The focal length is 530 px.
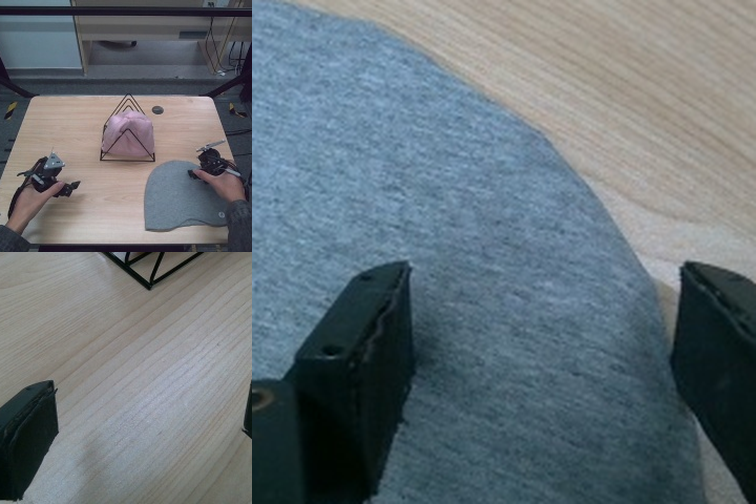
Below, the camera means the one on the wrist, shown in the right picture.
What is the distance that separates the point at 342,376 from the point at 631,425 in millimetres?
63

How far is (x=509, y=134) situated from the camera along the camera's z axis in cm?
11.4

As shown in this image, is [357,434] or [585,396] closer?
[357,434]

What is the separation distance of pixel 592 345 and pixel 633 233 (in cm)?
2.8

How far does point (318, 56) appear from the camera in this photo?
0.393 feet

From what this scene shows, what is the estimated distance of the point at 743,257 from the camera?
115mm

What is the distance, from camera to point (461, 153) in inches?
4.48

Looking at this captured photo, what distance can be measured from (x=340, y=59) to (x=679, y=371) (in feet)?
0.326

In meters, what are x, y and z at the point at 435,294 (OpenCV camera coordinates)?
(-0.014, 0.009, 0.109)

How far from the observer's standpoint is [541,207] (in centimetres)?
11.0

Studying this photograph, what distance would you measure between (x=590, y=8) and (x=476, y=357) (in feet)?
0.288

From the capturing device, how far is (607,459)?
0.102 meters

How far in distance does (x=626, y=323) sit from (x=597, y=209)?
0.081 feet

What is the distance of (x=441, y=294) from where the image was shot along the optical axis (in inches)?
4.28

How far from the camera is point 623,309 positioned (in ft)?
0.352

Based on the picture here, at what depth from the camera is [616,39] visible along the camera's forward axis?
0.127 metres

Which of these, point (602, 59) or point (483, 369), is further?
point (602, 59)

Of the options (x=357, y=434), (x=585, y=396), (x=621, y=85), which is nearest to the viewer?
(x=357, y=434)

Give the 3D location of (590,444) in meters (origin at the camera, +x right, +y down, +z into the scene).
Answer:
(0.017, 0.038, 0.102)

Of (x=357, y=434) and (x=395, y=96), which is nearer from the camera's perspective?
(x=357, y=434)

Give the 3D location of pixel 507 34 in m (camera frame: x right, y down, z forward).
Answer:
(0.001, -0.052, 0.128)

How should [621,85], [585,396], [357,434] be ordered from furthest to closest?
[621,85]
[585,396]
[357,434]

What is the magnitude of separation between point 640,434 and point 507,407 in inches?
1.07
